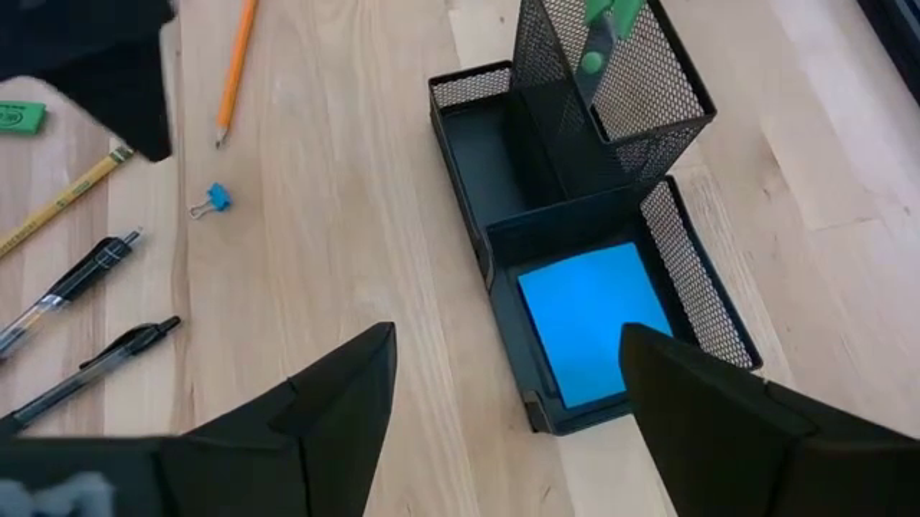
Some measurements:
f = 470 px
Question: Specify the displacement of the fingertips to the orange pencil located at (237, 65), resolved along the gripper's left-right, up-down and forward-back axes.
[1] left 16 cm; down 7 cm; forward 24 cm
[2] right 16 cm; up 7 cm; forward 24 cm
[3] right 16 cm; down 7 cm; forward 24 cm
[4] left 16 cm; up 7 cm; forward 24 cm
Answer: 4

Question: Relative to my gripper, is the green-handled scissors located at (604, 29) on the left or the right?
[1] left
[2] right
Answer: 2

Question: From the hand camera, give the green-handled scissors located at (604, 29)'s vertical offset from the gripper centerline.
[1] up 8 cm
[2] down 8 cm
Answer: 1

Question: How far away along the pointing direction is the green-handled scissors located at (604, 29) from the gripper fingertips?
[1] 16 cm
[2] 8 cm
Answer: 1

